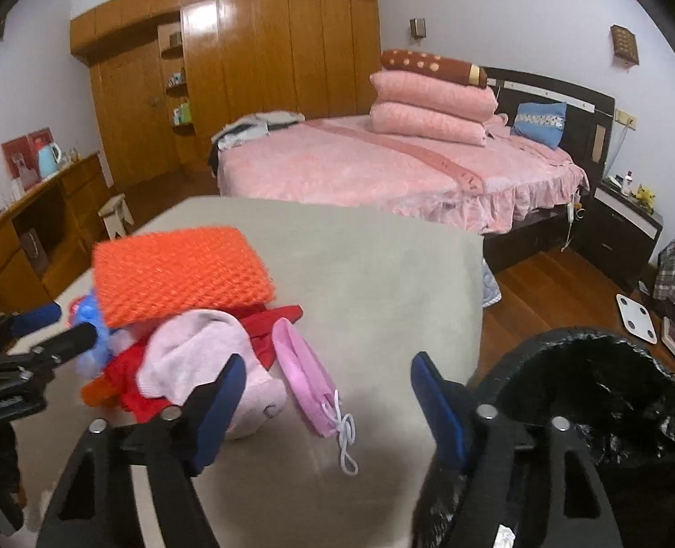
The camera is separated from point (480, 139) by 43.6 inches.
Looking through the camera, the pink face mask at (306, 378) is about 6.8 inches away.
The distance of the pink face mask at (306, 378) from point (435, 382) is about 4.2 inches.
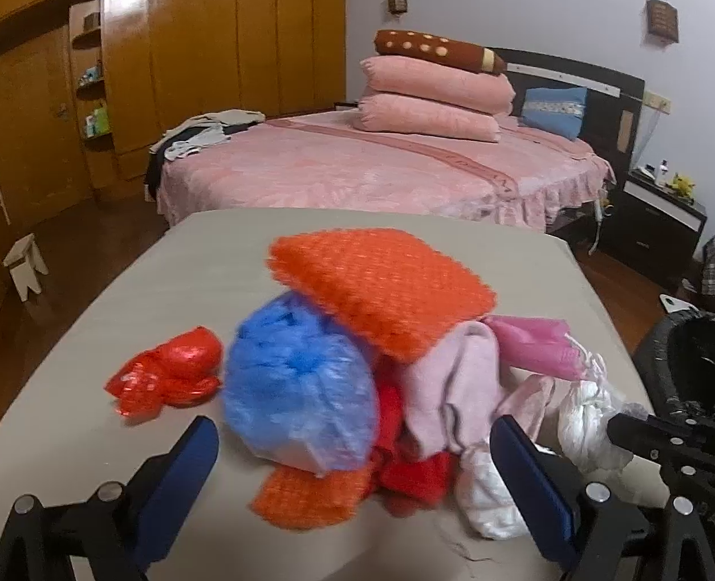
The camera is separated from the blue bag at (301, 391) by 5.7 inches.
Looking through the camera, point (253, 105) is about 111.2 inches away.
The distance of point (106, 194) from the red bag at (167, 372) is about 126.0 inches.
